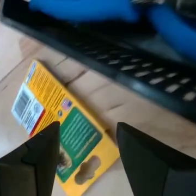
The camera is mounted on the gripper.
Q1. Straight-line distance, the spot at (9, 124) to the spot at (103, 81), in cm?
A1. They're about 14.2 cm apart.

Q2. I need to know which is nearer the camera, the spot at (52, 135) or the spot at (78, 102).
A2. The spot at (52, 135), by the look of it.

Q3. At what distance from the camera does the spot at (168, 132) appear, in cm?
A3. About 11.7 cm.

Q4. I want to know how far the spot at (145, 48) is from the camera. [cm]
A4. About 12.0 cm from the camera.

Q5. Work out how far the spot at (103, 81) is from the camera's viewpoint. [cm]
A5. Its depth is about 13.8 cm.

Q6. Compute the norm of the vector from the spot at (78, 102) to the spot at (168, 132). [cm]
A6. Approximately 6.7 cm.

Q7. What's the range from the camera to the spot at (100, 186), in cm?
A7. That's 14.4 cm.

